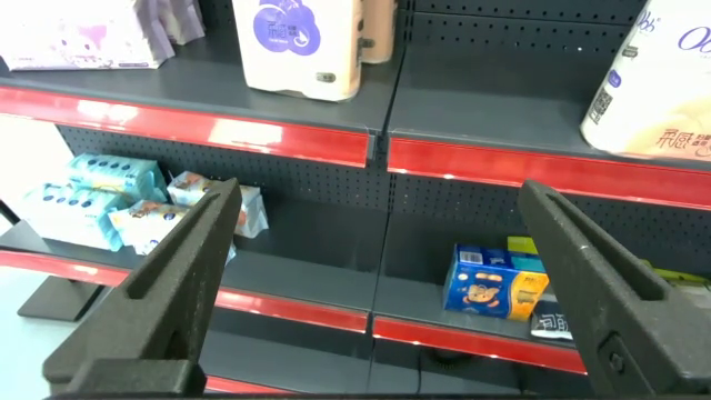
Q1. depth from camera for the blue box seen at [494, 283]
(Unit: cm) Answer in a sentence.
A1. I'd say 61.8 centimeters.

Q2. Depth reading at pixel [503, 56]? (Unit: cm) Answer in a sentence.
A2. The camera is 57.6 centimeters from pixel [503, 56].

Q3. Tell me the distance from the viewpoint to pixel [414, 73]. (Unit: cm) Tell me briefly.
A3. Close to 53.1 centimeters.

Q4. is pixel [143, 22] nearer to camera compared to pixel [630, 146]
A4. No

Q5. Is pixel [356, 170] nearer to the point the photo was taken from than pixel [532, 117]?
A5. No

Q6. Camera distance of pixel [240, 270]? (Unit: cm) Tell me briefly.
A6. 72.4 centimeters or so.

Q7. Please give distance of pixel [240, 270] from the blue box seen at [494, 283]. (Unit: cm) Tell me briefly.
A7. Estimated: 47.9 centimeters.

